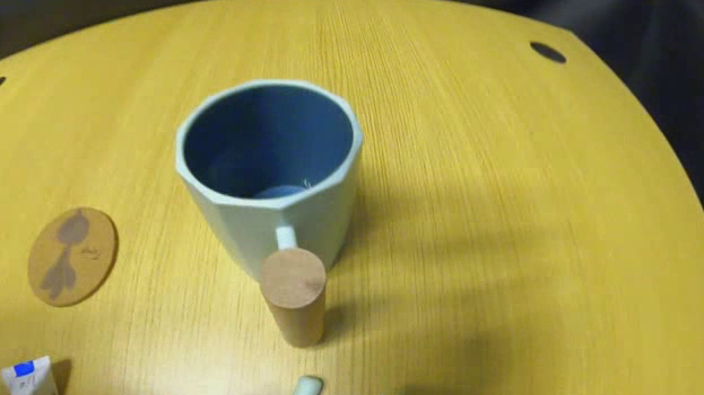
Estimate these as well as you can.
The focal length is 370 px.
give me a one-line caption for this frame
A pale blue faceted mug with a wooden piece at its handle stands on a yellow wood-grain table.

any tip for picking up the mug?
Grip the wall, keep it upright

Give the depth of the yellow wood-grain bench located at (519, 272) relative to the camera.
Somewhere near 0.201 meters.

Give me the range from the camera to the spot at (542, 216).
0.228 meters from the camera.

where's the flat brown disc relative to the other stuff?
It's lying on the table to the left of the mug.

